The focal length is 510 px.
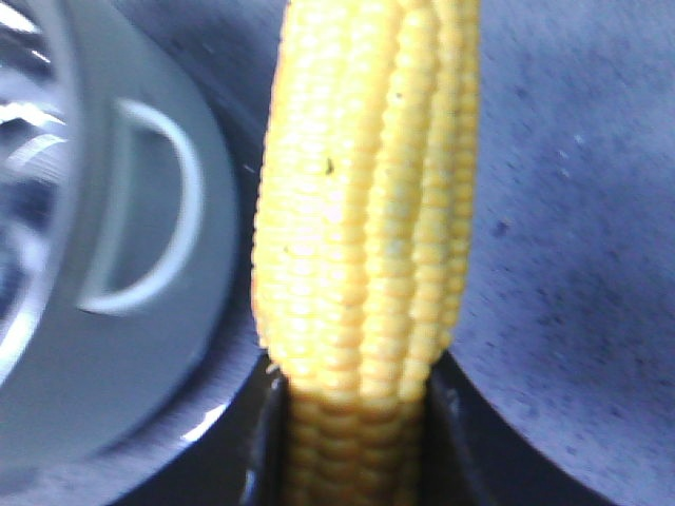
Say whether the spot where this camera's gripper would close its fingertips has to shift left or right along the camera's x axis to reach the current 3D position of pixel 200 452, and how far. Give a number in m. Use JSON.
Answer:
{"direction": "left", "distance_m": 0.021}

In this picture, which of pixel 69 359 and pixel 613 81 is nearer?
pixel 69 359

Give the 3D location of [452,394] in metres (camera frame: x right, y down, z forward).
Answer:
(0.019, 0.027, 0.090)

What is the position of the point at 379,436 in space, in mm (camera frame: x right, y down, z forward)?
(7, 34, 91)

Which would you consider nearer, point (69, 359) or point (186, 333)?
point (69, 359)

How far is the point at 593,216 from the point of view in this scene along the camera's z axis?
0.257m

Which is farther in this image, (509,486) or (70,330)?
(70,330)

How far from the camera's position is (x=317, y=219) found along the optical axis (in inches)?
3.62

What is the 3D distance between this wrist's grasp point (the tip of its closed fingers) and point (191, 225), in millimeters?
86

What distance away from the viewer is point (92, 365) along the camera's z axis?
202 millimetres

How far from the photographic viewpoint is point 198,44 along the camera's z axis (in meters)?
0.322

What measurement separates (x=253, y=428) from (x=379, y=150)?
5.1 cm

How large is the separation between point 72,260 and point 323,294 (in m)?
0.116

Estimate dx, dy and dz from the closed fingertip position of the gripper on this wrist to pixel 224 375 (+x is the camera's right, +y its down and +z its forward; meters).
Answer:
(-0.065, 0.041, 0.164)

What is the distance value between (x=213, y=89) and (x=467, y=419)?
0.279m

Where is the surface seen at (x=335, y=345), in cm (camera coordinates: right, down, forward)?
(-0.1, 1.8, 9.1)

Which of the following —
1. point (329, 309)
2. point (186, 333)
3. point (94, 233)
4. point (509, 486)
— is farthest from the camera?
point (186, 333)

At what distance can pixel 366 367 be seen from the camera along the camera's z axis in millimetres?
91

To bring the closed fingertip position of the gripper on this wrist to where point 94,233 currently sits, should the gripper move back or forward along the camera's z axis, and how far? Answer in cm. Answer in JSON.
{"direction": "forward", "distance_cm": 5.7}

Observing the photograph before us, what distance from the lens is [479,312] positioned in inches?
10.22

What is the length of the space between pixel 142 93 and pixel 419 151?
0.487 feet

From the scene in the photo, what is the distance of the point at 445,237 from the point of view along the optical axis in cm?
9.6

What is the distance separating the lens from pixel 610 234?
253 mm

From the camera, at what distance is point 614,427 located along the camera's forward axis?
0.781 feet

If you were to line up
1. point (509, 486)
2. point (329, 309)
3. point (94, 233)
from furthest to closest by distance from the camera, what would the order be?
point (94, 233)
point (329, 309)
point (509, 486)

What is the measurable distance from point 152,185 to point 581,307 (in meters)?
0.202
